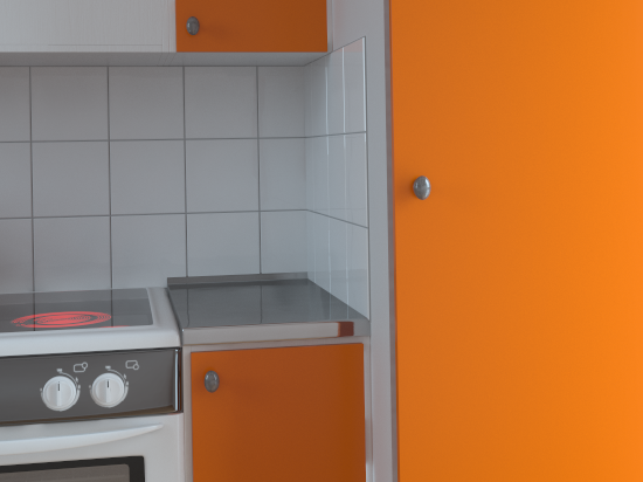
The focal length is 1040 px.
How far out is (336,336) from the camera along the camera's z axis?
2027mm

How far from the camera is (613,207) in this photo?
181 cm

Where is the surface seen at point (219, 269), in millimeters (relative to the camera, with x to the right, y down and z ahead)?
(-259, 71, 2648)

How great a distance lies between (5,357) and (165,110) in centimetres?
88

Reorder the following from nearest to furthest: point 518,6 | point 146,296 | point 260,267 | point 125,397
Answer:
point 518,6 → point 125,397 → point 146,296 → point 260,267

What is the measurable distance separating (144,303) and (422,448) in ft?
2.56

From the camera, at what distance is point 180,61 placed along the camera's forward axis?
2.47 m

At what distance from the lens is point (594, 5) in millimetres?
1773

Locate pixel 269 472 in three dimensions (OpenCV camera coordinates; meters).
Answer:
(-0.10, 0.44, 2.02)

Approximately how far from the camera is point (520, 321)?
5.93 feet

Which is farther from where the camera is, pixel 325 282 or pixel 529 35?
pixel 325 282

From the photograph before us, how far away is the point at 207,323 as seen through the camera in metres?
2.02

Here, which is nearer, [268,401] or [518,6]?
[518,6]

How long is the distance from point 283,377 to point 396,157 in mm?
515

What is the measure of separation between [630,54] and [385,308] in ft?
2.07

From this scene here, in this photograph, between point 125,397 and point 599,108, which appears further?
point 125,397

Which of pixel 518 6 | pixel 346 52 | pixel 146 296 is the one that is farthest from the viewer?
pixel 146 296

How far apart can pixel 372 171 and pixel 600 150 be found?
0.43 metres

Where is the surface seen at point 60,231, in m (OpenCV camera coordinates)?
(-0.64, -0.03, 2.57)

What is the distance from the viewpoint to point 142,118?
2.58 m

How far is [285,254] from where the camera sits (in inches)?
105

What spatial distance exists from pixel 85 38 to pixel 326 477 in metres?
1.04

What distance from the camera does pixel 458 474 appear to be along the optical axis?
5.96 feet
